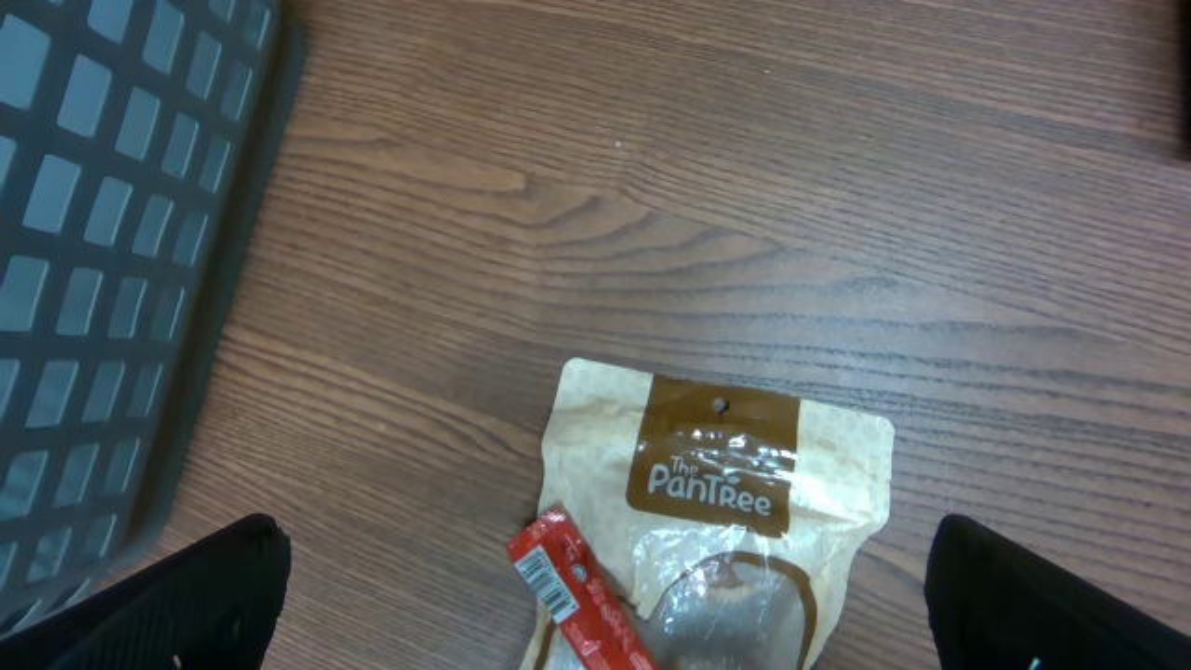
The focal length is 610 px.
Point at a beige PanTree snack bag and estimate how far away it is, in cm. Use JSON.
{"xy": [717, 473], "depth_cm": 27.7}
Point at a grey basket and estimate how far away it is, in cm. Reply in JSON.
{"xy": [112, 244], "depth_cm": 23.8}
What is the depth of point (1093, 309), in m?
0.27
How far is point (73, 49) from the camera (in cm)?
20.4
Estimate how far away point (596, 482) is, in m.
0.29
